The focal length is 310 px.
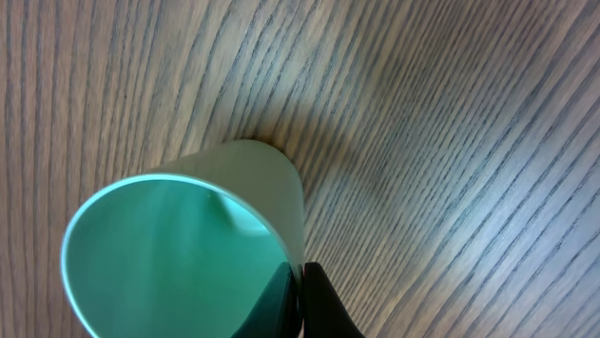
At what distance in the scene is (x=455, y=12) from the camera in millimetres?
129

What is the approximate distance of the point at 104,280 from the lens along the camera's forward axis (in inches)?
4.02

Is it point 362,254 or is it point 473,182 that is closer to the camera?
point 473,182

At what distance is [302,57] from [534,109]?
10.6 cm

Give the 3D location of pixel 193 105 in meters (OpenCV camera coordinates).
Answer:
(-0.055, -0.033, 0.159)

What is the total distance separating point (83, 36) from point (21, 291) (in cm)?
19.8

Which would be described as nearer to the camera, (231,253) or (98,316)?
(98,316)

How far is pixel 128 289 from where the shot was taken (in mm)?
110

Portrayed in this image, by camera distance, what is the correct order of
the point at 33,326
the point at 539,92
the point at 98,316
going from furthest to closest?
the point at 33,326 → the point at 539,92 → the point at 98,316

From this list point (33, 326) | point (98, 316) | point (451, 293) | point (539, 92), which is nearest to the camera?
point (98, 316)

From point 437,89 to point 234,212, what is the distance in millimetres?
120

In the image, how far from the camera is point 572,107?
0.134 metres

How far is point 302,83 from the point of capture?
0.484 feet

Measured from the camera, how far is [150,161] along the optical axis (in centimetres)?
17.3

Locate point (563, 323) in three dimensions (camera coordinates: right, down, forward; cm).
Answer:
(14.2, 8.3, 16.8)

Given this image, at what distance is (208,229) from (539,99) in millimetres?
165

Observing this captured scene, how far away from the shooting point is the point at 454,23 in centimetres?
13.0

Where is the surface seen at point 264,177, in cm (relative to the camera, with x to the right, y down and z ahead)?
(-1.3, 0.3, 11.0)

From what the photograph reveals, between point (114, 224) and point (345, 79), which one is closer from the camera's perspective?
point (114, 224)

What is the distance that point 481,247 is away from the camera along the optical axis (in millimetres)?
161

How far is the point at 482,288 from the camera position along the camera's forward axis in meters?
0.168

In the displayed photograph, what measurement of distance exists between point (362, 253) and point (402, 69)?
99 mm

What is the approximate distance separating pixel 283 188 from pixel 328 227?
0.060 meters
